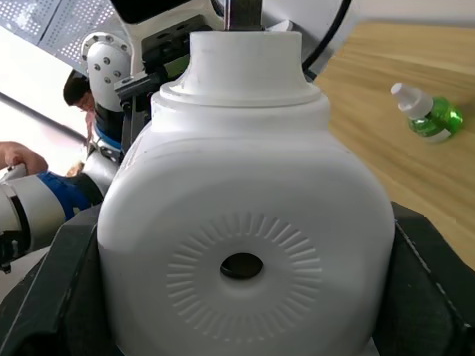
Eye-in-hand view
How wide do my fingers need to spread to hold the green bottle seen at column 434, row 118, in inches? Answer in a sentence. In reality, the green bottle seen at column 434, row 118 is 1.4 inches wide.
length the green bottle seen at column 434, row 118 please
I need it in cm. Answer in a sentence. Lengthwise, the green bottle seen at column 434, row 118 comes in at around 7.8 centimetres.
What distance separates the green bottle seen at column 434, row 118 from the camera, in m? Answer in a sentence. The distance from the camera to the green bottle seen at column 434, row 118 is 0.387 metres.
